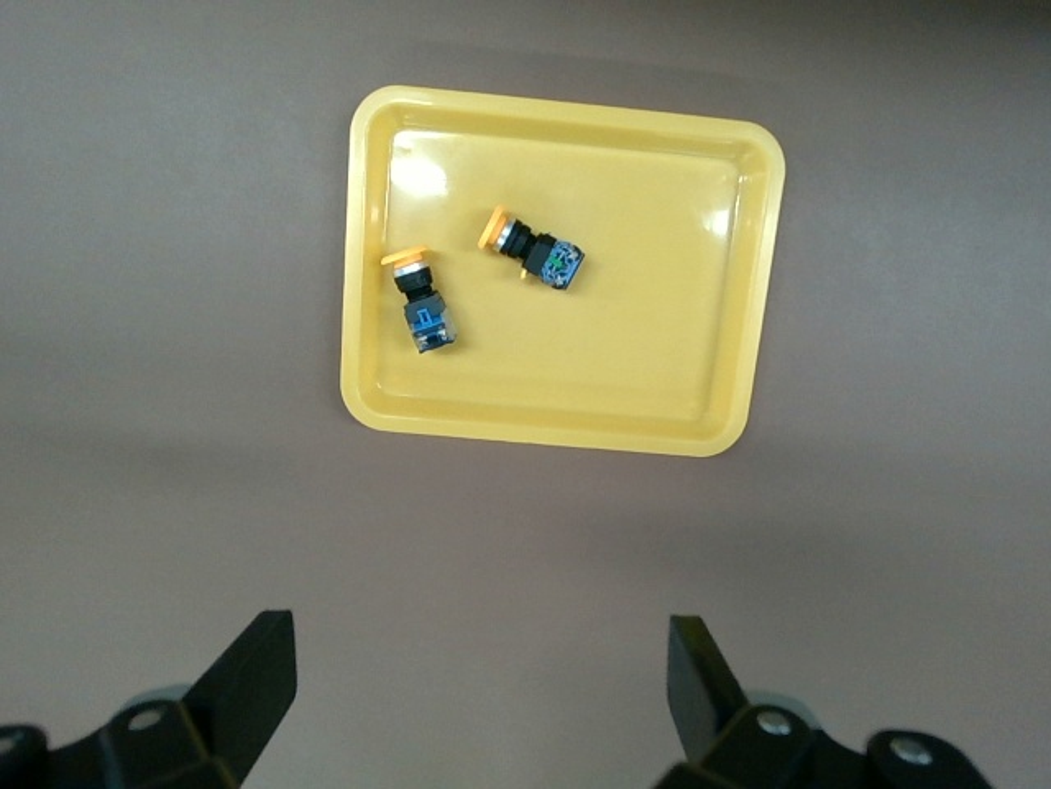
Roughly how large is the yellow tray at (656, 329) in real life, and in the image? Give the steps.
True size ≈ 33.7 cm
Opposite edges: (346, 253), (766, 295)
Size in pixels = sqrt((766 - 346)^2 + (295 - 253)^2) = 422 px
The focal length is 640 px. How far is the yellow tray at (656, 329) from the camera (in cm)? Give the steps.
Depth = focal length * true size / size in pixels = 640 * 33.7 / 422 = 51.1 cm
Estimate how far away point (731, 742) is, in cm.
10.1
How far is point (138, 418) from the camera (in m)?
0.542
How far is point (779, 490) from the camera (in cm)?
56.4
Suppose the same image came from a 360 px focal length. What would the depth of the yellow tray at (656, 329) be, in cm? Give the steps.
Depth = focal length * true size / size in pixels = 360 * 33.7 / 422 = 28.7 cm
